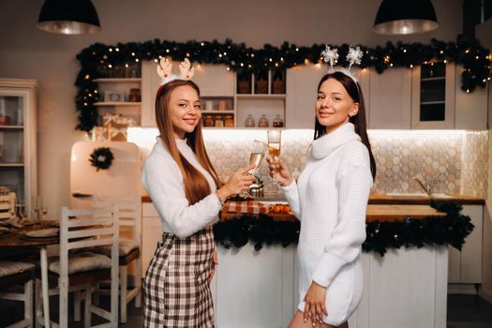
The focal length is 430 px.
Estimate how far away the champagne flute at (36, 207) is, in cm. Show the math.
Edge pixels: (35, 195), (37, 220)
Real size ≈ 20.5 cm
Apparent size = √((37 - 35)² + (220 - 195)²) = 25 px
Depth = focal length × real size / apparent size = 430 × 20.5 / 25 = 352.6 cm
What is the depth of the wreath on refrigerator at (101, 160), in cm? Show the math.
Edge pixels: (89, 158), (114, 158)
Real size ≈ 26.4 cm
Apparent size = 114 - 89 = 25 px
Depth = focal length × real size / apparent size = 430 × 26.4 / 25 = 454.1 cm
